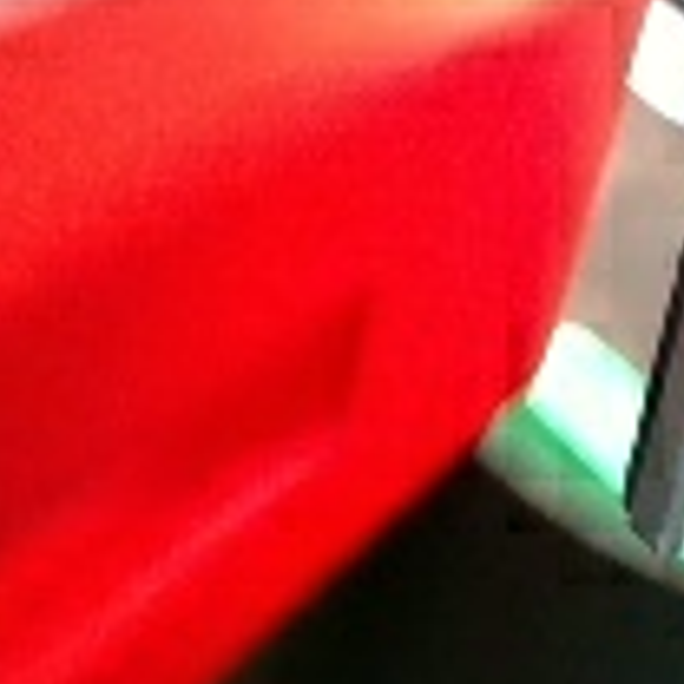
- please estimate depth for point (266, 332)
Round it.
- About 10 cm.
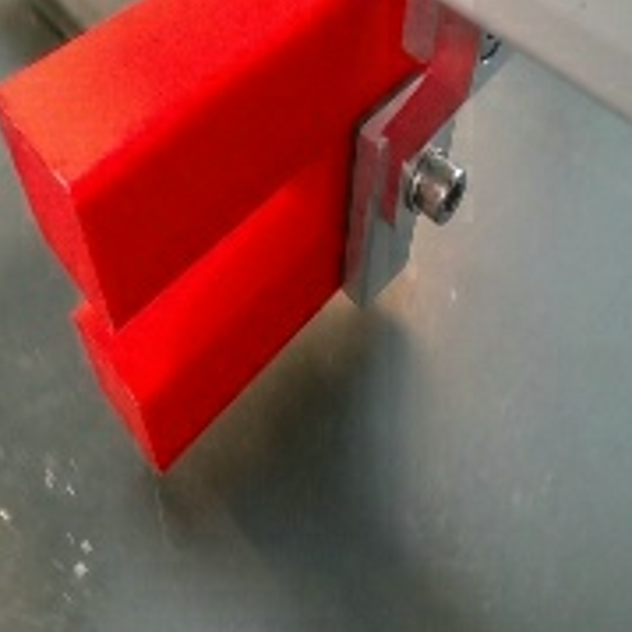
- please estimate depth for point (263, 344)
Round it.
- About 13 cm.
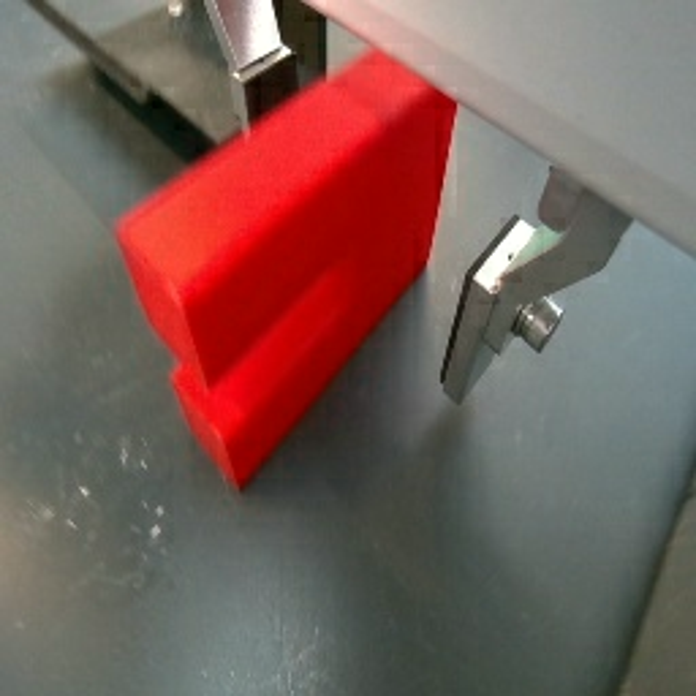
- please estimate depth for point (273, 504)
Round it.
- About 13 cm.
